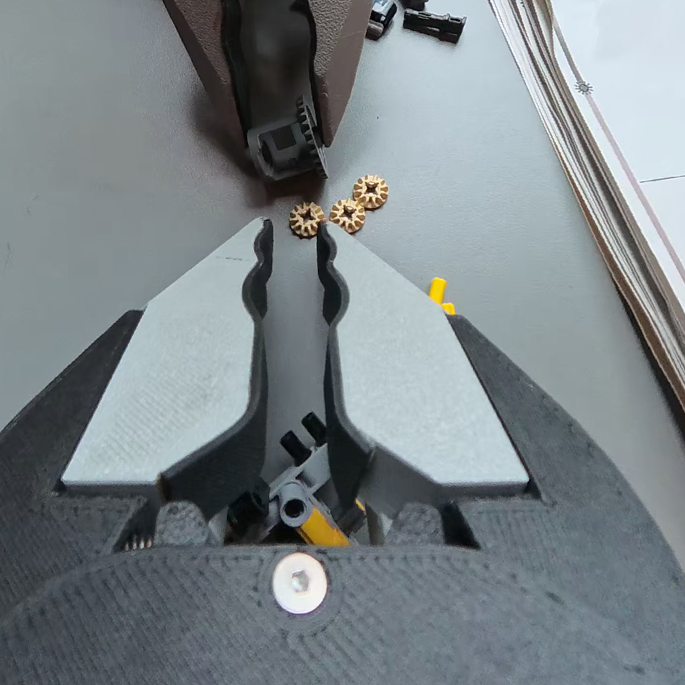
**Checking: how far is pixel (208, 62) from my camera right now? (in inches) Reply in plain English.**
From the lens, pixel (208, 62) is about 5.1 inches away.

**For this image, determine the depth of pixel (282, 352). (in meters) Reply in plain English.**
The estimated depth of pixel (282, 352) from the camera is 0.155 meters.

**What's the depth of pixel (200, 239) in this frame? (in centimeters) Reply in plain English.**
In this image, the depth of pixel (200, 239) is roughly 15.8 centimeters.

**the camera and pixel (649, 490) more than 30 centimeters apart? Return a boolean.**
False

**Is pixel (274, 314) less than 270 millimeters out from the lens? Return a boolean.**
True

